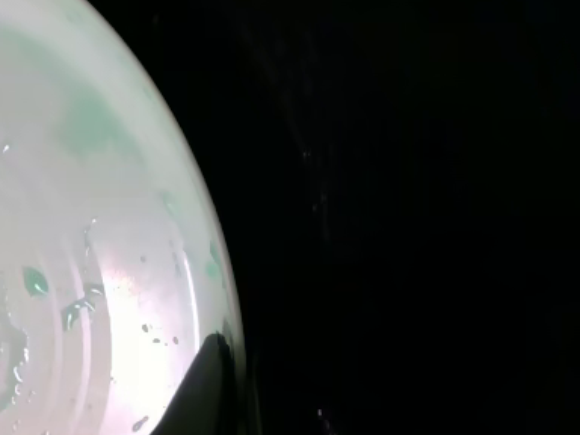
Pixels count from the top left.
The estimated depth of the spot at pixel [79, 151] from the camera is 4.2 inches.
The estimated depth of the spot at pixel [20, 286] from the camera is 4.4 inches.
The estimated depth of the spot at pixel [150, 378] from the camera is 4.2 inches.
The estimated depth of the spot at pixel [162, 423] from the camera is 2.6 inches.
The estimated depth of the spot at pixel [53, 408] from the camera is 4.4 inches.
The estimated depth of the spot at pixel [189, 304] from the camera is 4.1 inches.
